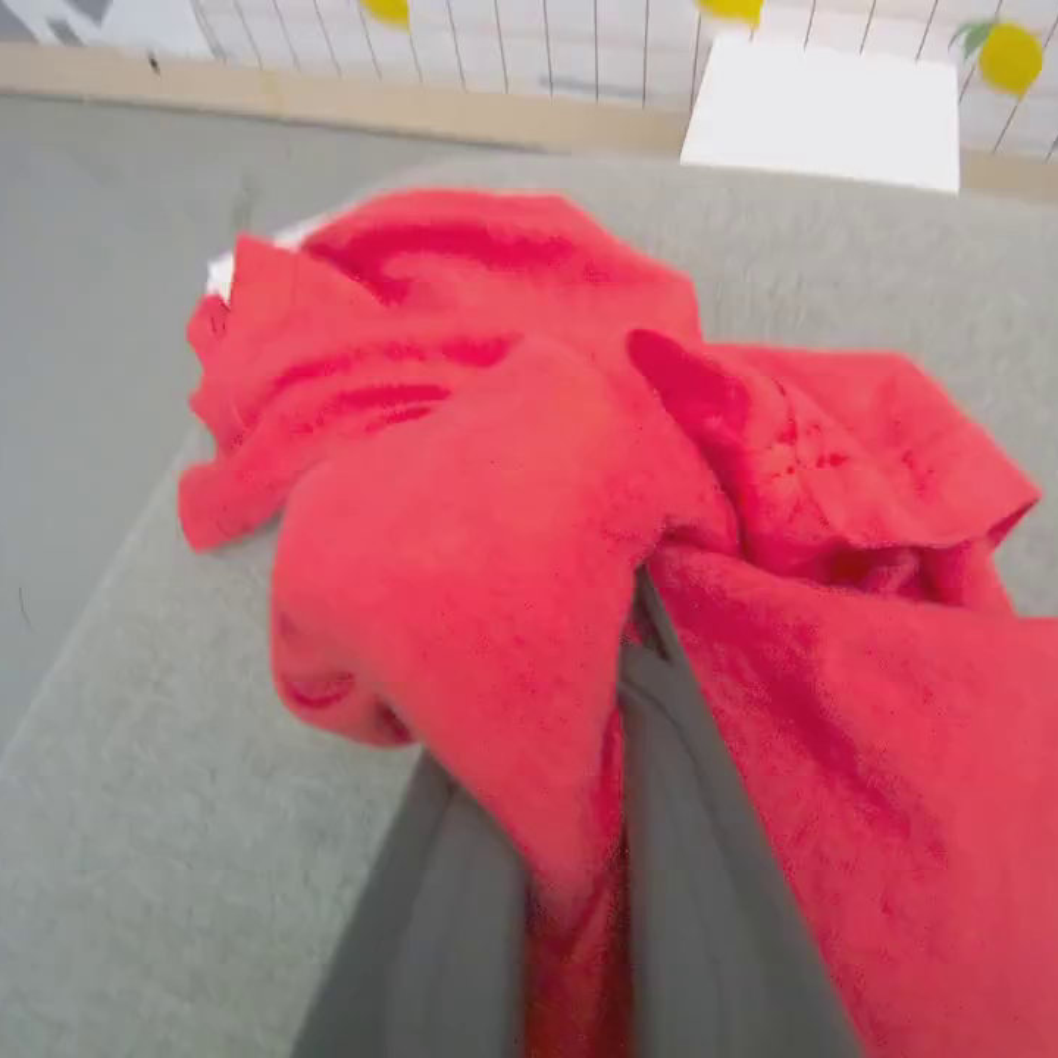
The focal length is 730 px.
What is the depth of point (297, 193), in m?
0.862
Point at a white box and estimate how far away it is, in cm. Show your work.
Position in the image: (825, 110)
Opposite edges: (699, 92), (959, 120)
Size in the image = √((959 − 699)² + (120 − 92)²) = 262 px
Actual size ≈ 22.4 cm
Depth = focal length × actual size / size in the image = 730 × 22.4 / 262 = 62.4 cm
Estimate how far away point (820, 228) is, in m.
0.257
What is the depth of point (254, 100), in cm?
90.5
